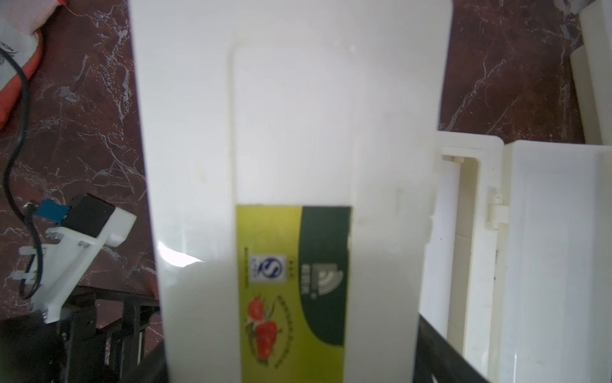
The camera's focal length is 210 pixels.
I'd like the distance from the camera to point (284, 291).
5.8 centimetres

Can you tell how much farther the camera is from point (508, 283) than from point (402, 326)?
11.5 centimetres

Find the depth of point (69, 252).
17.2 centimetres

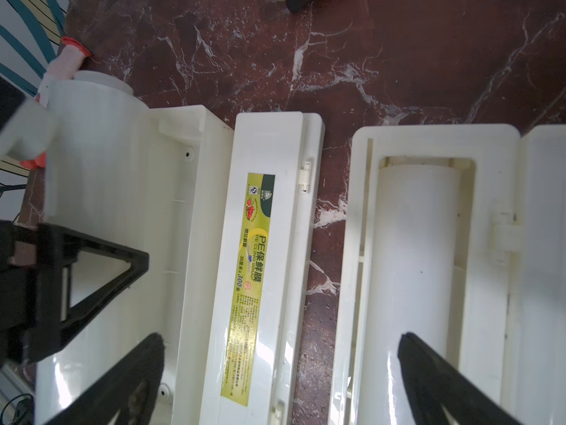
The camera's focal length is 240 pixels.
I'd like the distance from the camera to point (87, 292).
17.2 centimetres

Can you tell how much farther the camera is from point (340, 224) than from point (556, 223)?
11.6 centimetres

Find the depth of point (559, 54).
19.2 centimetres

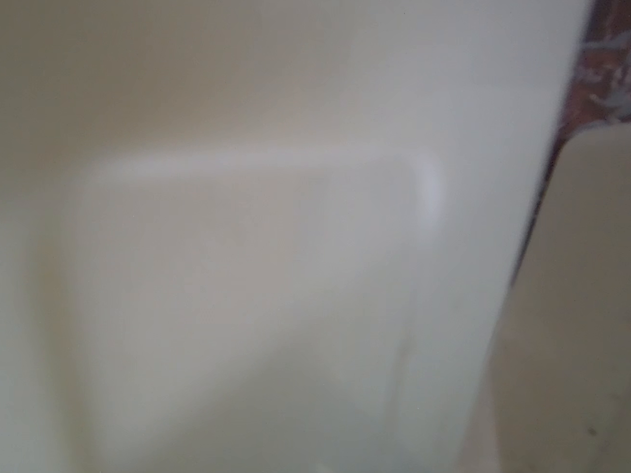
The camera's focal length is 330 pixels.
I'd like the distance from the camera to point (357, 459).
4.9 centimetres

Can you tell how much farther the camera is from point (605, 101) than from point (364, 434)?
6.2 centimetres

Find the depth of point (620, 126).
11.1 centimetres

